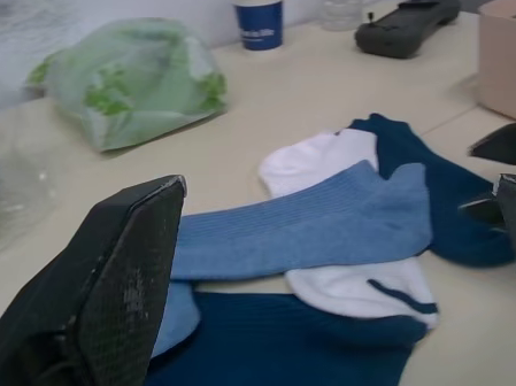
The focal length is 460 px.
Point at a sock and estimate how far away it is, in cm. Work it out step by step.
Position in the image: (267, 357)
Edges: (159, 357), (407, 357)
Size in the image = 407 − 159 = 248 px
Physical size ≈ 12.7 cm
Depth = focal length × physical size ÷ size in the image = 460 × 12.7 ÷ 248 = 23.6 cm
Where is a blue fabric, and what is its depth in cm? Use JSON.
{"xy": [359, 217], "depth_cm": 31.7}
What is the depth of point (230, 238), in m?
0.309
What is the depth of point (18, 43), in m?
0.549
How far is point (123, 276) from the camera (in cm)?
6.8
